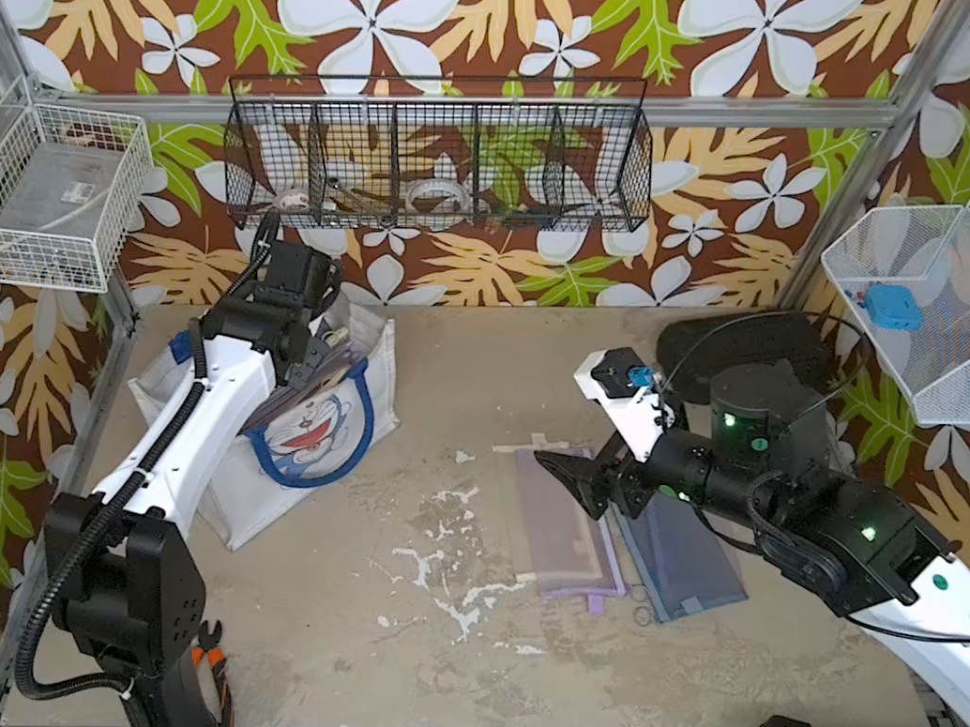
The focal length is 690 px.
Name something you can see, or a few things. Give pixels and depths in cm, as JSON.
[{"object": "white wire basket", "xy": [35, 193], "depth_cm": 87.6}, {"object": "blue small object in basket", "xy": [895, 304], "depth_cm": 87.6}, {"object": "black wire basket", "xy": [319, 151], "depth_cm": 98.5}, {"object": "black zippered case", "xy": [797, 345], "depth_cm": 110.4}]
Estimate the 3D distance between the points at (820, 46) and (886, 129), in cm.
16.7
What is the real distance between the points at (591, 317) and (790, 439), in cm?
80.4
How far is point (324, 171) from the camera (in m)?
1.01
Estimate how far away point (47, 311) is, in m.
1.03
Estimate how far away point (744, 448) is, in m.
0.48
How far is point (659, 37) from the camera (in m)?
0.89
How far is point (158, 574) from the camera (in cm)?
46.6
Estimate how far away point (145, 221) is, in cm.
111.8
